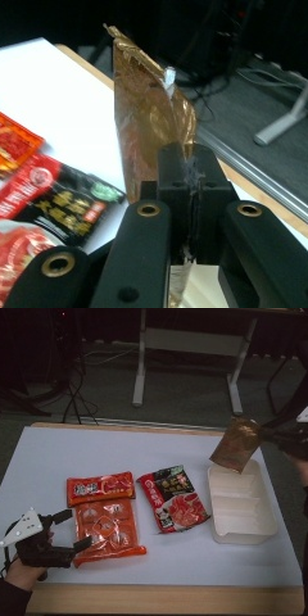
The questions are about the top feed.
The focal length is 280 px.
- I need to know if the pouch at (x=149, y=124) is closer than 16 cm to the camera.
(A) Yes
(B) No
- A
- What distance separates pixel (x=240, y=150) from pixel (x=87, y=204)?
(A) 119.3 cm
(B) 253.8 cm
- A
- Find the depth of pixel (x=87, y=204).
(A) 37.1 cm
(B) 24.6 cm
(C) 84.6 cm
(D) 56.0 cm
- A
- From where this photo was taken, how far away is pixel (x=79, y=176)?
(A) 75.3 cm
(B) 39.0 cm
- B
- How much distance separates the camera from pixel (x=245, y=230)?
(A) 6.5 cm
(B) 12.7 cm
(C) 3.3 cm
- A
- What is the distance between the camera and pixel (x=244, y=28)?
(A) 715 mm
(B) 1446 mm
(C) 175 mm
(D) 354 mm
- B
